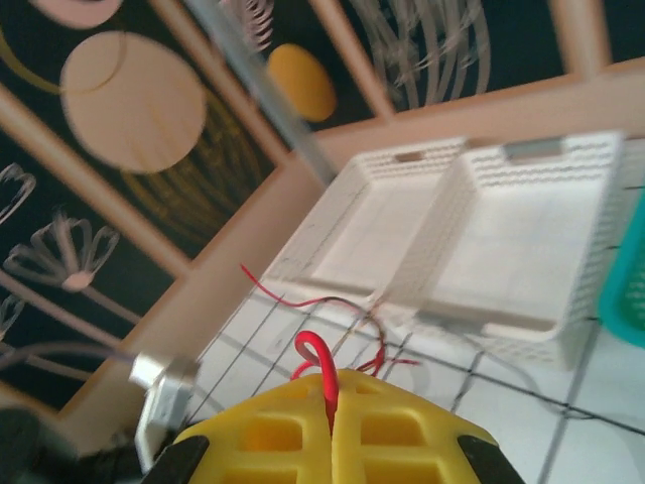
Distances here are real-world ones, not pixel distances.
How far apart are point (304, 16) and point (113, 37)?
34.8cm

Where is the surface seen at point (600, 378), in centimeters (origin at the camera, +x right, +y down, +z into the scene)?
(26.2, 12.5, 37.2)

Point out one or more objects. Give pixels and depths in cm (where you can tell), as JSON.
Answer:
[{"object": "single red strand", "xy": [328, 367]}, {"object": "teal basket", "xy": [629, 282], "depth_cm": 32.1}]

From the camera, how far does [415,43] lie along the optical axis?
2.080ft

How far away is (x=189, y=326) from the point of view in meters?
0.840

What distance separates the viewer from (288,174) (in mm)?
979

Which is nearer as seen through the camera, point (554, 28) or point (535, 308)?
point (535, 308)

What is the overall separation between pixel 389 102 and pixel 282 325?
46.2 cm

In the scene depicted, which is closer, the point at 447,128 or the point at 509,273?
the point at 509,273

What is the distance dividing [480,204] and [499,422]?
0.340 metres

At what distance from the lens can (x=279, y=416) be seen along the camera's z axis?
0.232ft

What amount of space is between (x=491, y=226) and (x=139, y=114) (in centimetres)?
65.5

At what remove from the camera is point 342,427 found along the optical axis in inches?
2.60

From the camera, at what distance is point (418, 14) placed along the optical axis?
1.953ft

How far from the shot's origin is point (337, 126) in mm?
898

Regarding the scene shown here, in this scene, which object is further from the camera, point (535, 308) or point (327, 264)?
point (327, 264)

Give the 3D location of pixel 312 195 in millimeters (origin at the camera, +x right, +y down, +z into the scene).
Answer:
(-24, -132, 1032)

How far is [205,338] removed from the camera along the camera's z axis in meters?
0.852
